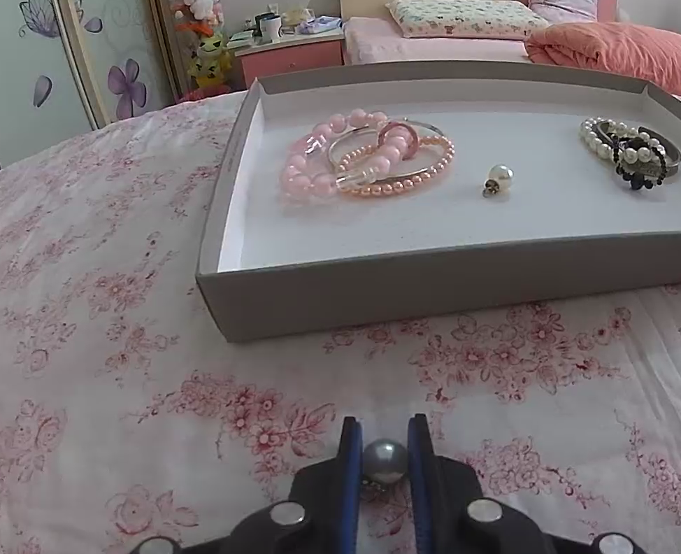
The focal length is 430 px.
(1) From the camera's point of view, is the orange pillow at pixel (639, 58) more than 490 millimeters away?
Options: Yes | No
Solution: Yes
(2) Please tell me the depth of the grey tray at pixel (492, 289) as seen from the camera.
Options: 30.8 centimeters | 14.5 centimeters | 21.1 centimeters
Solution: 14.5 centimeters
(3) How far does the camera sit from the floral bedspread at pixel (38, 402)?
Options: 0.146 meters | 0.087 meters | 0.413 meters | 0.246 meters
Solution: 0.146 meters
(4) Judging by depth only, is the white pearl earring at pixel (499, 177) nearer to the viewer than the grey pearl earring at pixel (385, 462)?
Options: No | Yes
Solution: No
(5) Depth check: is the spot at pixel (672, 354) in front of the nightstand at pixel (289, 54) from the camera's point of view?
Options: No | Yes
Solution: Yes
